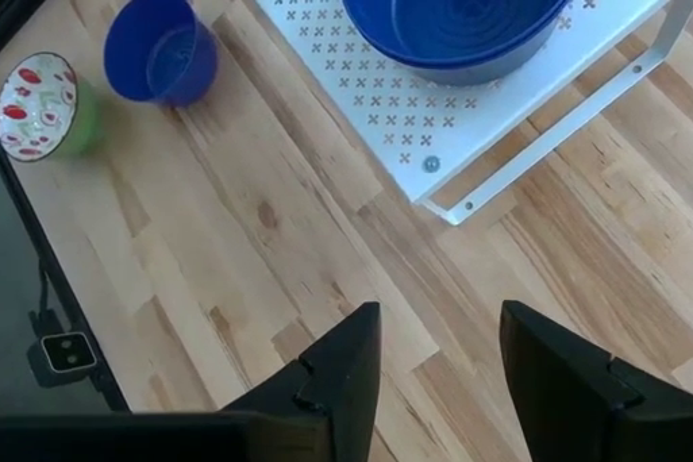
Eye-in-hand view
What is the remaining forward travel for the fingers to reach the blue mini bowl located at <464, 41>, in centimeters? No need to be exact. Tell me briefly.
16 cm in the pointing direction.
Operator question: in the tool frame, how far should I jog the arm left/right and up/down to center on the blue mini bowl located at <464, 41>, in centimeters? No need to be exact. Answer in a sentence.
It's 2 cm right and 8 cm up in the gripper's frame.
